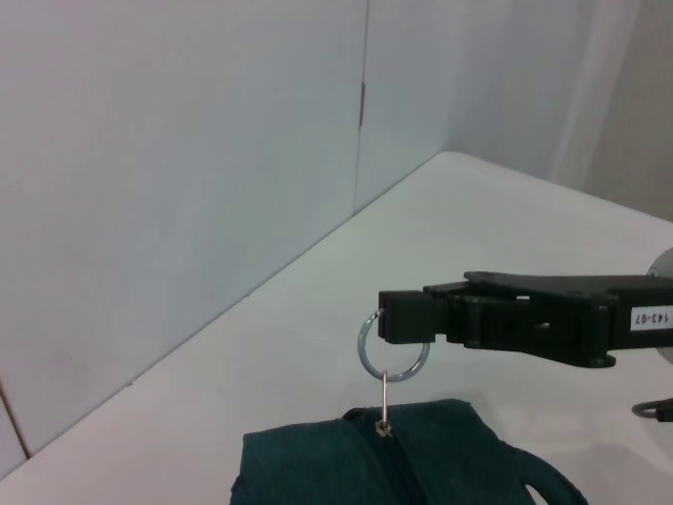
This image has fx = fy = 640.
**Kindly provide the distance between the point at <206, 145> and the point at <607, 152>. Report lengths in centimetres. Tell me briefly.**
126.1 cm

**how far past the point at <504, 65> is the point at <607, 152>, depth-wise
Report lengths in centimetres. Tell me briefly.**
About 62.2 cm.

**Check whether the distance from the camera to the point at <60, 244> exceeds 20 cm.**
Yes

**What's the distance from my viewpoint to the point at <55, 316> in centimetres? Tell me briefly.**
Close to 40.4 cm.

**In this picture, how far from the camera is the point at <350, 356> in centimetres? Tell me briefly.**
Depth: 52.6 cm.

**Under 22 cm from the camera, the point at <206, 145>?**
No

